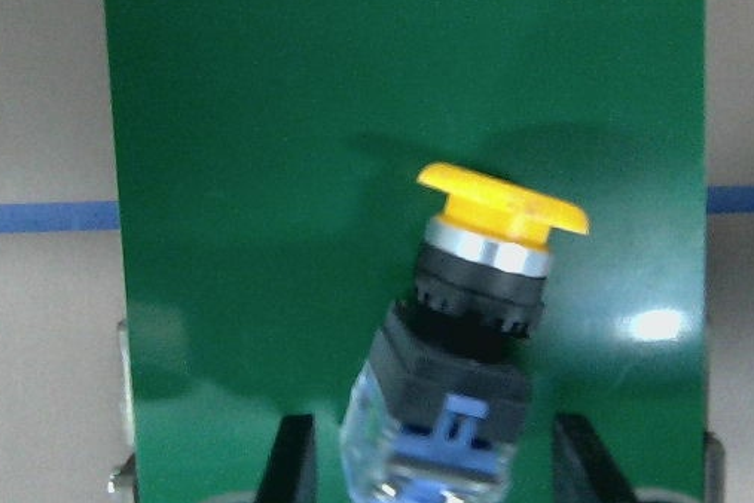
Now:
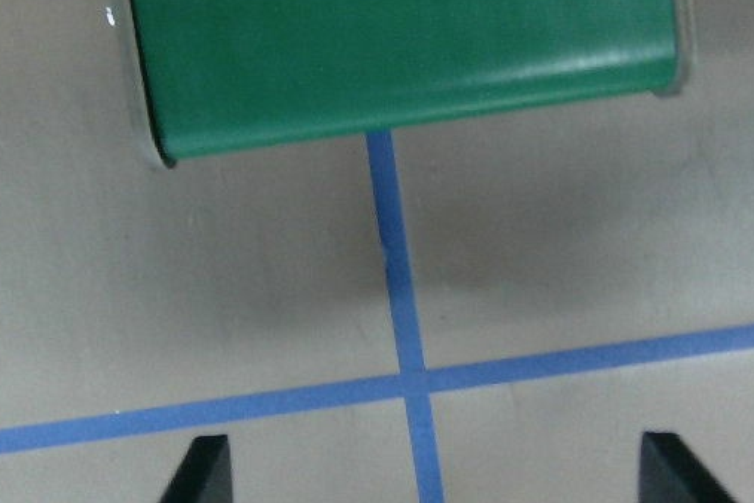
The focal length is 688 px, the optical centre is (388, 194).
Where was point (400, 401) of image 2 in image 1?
out of view
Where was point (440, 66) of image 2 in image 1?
out of view
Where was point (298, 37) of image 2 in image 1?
out of view
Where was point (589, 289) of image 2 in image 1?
out of view
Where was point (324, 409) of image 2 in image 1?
out of view
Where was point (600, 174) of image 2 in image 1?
out of view
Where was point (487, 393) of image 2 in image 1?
out of view
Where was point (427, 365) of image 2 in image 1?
out of view
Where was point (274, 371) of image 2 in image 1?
out of view
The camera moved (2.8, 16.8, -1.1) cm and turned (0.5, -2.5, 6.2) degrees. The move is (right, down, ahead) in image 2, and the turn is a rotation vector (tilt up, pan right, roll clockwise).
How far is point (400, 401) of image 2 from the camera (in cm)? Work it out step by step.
In image 1: out of view, so can't triangulate
Depth by eye ≈ 27.5 cm
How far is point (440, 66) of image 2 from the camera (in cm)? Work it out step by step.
In image 1: out of view, so can't triangulate
Depth by eye ≈ 19.3 cm
